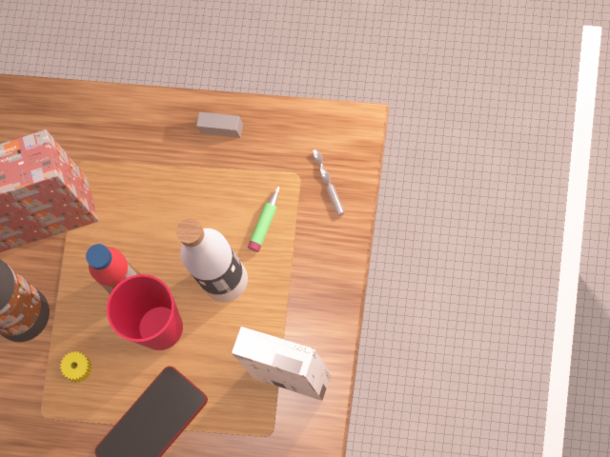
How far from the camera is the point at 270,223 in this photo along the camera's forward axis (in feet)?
6.957

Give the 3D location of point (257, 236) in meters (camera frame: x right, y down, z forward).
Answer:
(-0.061, 0.011, 2.110)

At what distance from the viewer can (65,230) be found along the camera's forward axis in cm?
216.1

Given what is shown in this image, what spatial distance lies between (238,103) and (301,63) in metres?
0.923

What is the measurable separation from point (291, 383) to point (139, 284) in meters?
0.228

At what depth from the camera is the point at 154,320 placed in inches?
83.09

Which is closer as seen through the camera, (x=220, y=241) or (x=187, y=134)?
(x=220, y=241)

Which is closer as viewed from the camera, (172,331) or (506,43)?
(172,331)

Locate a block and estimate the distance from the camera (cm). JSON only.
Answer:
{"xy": [219, 125], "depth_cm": 214.8}

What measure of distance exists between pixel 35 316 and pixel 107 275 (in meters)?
0.136

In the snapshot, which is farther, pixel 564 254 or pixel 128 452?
pixel 128 452

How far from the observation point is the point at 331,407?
2054mm

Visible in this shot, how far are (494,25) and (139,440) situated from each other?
1.319 meters

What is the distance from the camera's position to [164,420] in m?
2.067

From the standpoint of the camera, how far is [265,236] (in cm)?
212.6

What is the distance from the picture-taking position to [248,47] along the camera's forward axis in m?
3.118

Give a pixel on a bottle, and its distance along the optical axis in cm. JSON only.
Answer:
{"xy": [109, 266], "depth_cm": 200.6}

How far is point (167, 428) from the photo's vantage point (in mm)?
2064

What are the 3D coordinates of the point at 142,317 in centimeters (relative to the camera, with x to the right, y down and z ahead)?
(-21.1, 11.6, 211.3)
